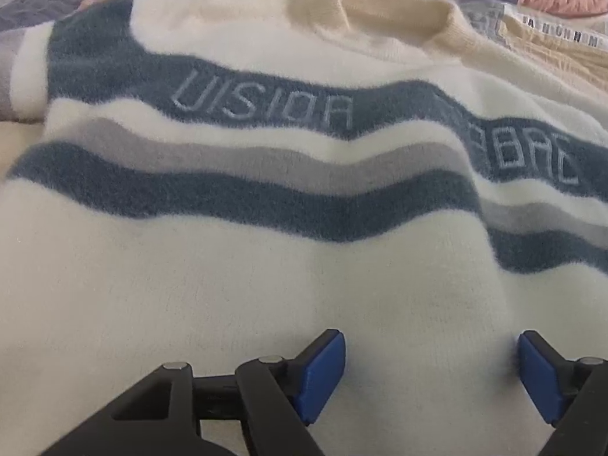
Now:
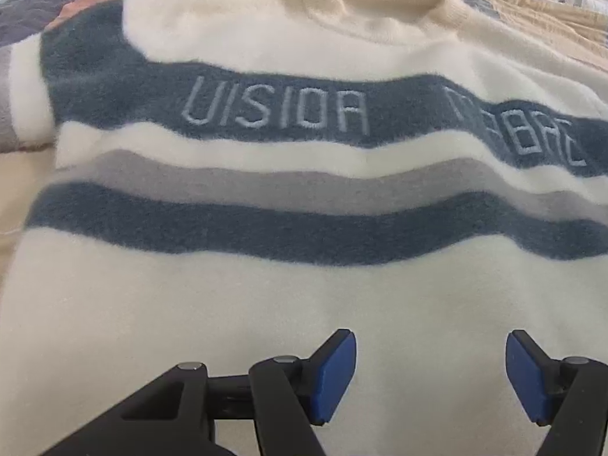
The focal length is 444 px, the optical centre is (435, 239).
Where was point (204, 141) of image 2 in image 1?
[187, 124]
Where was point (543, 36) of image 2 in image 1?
[554, 72]
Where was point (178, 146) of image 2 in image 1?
[161, 124]
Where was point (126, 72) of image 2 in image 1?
[123, 60]
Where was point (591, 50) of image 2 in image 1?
[604, 89]
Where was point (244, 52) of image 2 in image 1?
[241, 55]
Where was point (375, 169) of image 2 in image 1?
[345, 166]
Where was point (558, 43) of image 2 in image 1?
[570, 80]
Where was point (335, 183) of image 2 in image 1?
[300, 174]
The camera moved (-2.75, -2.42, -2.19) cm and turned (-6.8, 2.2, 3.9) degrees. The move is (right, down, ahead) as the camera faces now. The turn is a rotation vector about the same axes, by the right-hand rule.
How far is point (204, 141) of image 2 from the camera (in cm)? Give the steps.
Same point in image 1: (187, 124)
Lens distortion: too large to triangulate
Depth ≈ 23.1 cm
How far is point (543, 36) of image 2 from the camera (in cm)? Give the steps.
Same point in image 1: (554, 72)
Lens distortion: too large to triangulate
Depth ≈ 60.4 cm
